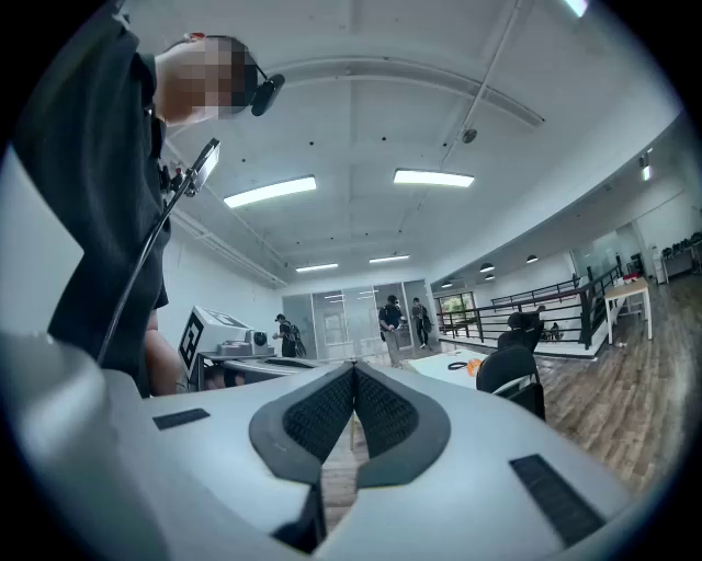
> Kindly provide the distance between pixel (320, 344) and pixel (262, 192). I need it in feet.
15.7 ft
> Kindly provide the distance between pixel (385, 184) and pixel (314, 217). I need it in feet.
5.9 ft
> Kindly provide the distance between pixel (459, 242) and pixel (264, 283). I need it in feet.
19.1 ft
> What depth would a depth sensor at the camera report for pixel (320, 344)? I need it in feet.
17.1 ft
